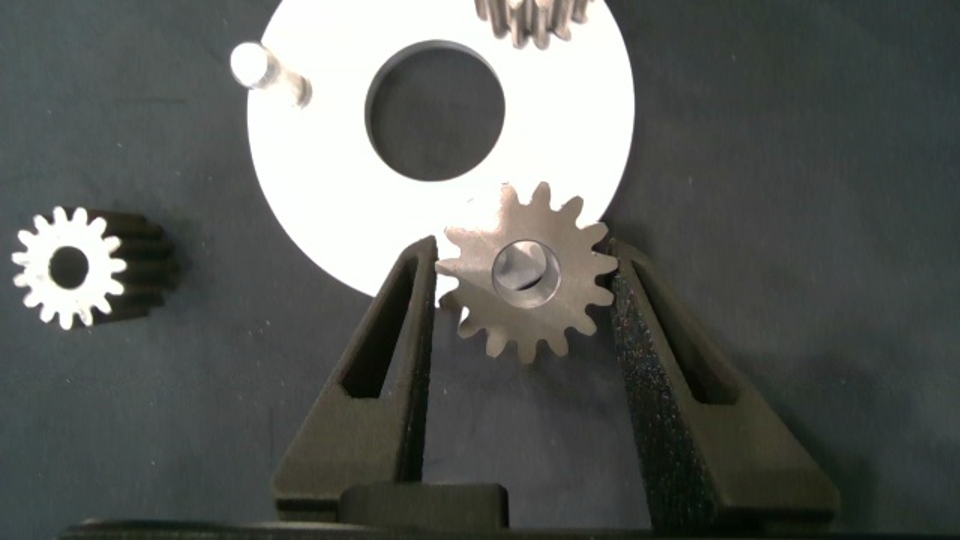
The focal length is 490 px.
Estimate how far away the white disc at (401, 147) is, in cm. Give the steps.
True size ≈ 13.6 cm
Edge pixels: (251, 147), (629, 147)
Size in the image = 629 − 251 = 378 px
Depth = focal length × true size / size in the image = 490 × 13.6 / 378 = 17.6 cm
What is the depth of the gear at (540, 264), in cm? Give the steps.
True size ≈ 3.8 cm
Edge pixels: (457, 328), (594, 224)
Size in the image = √((594 − 457)² + (328 − 224)²) = 172 px
Depth = focal length × true size / size in the image = 490 × 3.8 / 172 = 10.8 cm
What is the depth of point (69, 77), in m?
0.191
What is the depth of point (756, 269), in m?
0.173
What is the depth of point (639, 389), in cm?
9.8
